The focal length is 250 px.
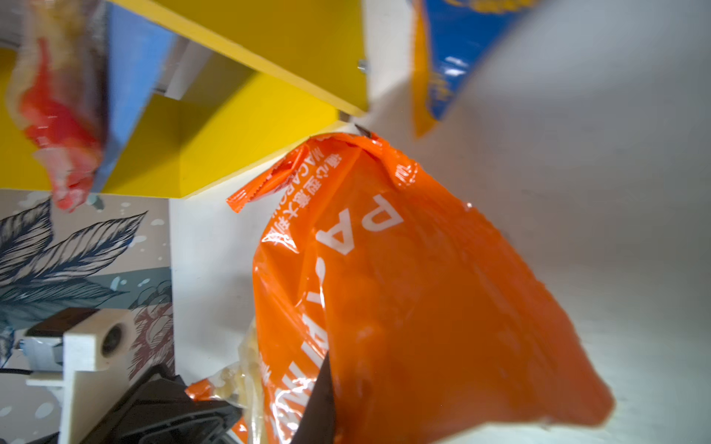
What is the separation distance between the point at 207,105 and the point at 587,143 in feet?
1.621

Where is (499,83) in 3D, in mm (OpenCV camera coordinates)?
(83, -72, 141)

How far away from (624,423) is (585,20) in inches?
6.77

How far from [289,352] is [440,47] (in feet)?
0.438

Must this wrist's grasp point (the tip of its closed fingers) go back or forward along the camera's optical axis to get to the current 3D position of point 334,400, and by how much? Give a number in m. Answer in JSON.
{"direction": "back", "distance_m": 0.026}

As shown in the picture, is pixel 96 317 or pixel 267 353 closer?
pixel 267 353

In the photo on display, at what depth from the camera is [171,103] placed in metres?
0.532

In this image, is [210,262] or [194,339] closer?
[210,262]

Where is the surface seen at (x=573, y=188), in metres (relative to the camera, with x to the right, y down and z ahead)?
(0.106, -0.013, 0.121)

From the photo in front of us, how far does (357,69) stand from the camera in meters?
0.196

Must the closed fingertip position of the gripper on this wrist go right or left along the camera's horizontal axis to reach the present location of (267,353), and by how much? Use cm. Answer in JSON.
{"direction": "left", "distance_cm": 3.9}

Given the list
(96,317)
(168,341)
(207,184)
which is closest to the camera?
(96,317)

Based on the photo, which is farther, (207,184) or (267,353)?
(207,184)

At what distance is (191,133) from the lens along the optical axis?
0.485 metres

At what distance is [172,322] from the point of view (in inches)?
25.66

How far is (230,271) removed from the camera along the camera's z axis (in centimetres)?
38.4

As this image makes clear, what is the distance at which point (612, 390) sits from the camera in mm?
112

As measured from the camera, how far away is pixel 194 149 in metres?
0.468

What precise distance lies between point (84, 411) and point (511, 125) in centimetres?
32.8

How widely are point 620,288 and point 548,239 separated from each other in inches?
1.23

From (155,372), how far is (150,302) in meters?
0.514

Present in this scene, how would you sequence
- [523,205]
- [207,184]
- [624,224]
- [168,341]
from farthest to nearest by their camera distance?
[168,341] → [207,184] → [523,205] → [624,224]

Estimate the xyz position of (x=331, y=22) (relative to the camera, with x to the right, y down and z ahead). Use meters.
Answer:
(-0.016, -0.130, 0.177)

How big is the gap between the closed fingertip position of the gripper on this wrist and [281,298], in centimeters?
4.1

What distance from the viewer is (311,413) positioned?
0.064 m

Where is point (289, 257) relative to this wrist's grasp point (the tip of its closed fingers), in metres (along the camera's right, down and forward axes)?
(-0.031, -0.033, 0.027)

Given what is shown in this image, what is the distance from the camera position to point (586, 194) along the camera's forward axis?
0.385 ft
